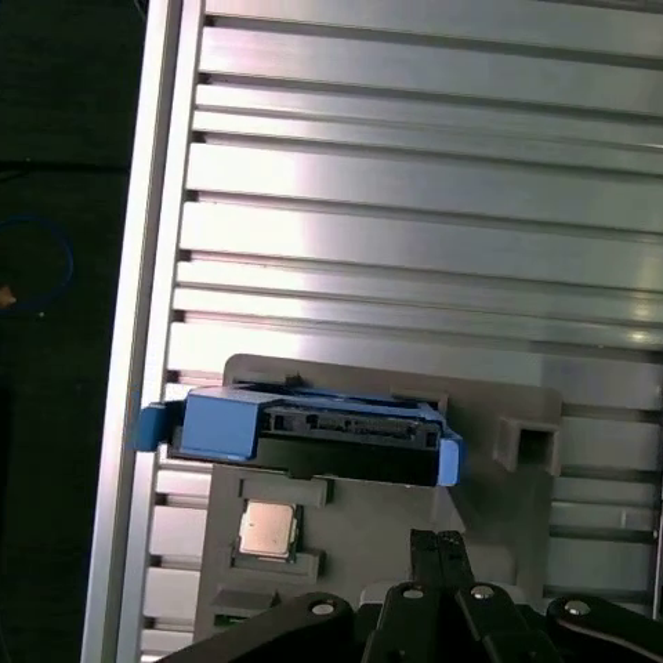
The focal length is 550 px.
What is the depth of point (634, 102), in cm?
36.3
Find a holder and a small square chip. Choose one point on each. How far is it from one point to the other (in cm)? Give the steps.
Holder: at (377, 503), depth ≈ 34.5 cm
Small square chip: at (268, 526), depth ≈ 33.4 cm
Offset in the image plane ≈ 6.7 cm
Depth offset = 34.5 − 33.4 = 1.1 cm
Straight-line distance = √(offset in the image plane² + depth offset²) = √(6.7² + 1.1²) = 6.8 cm
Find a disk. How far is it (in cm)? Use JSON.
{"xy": [300, 433], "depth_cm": 20.0}
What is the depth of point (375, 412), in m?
0.225
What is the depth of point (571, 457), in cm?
35.5
